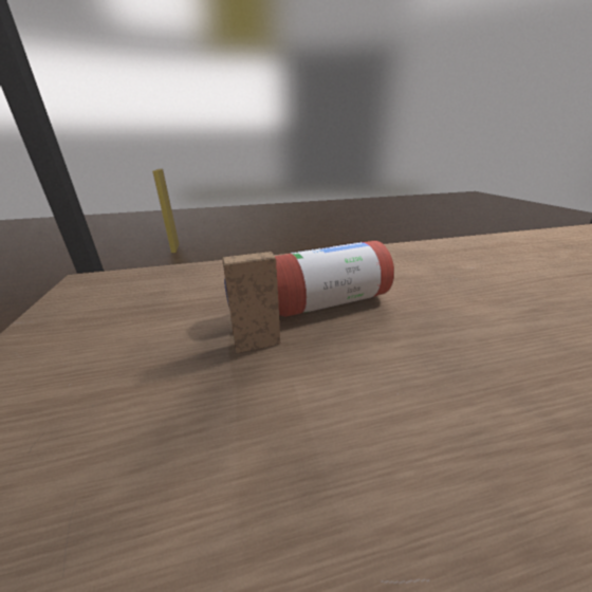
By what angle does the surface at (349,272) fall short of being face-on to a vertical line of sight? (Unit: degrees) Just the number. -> 61
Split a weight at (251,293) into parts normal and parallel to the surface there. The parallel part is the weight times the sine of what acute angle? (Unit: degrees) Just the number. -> 90
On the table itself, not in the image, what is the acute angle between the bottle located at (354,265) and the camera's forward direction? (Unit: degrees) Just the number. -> 68
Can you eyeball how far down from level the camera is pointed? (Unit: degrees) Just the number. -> 28
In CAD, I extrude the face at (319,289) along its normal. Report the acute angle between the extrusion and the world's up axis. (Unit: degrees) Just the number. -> 81
